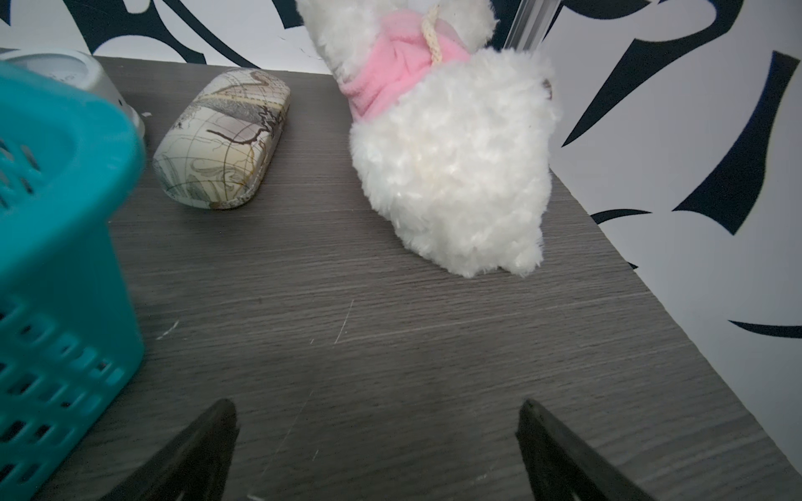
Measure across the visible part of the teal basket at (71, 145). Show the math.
True size ≈ 12.5 cm
Edges: (72, 88), (72, 449)
Apparent size = 449 - 88 = 361 px
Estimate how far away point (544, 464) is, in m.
0.08
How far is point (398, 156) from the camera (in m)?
0.13
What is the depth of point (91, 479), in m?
0.11
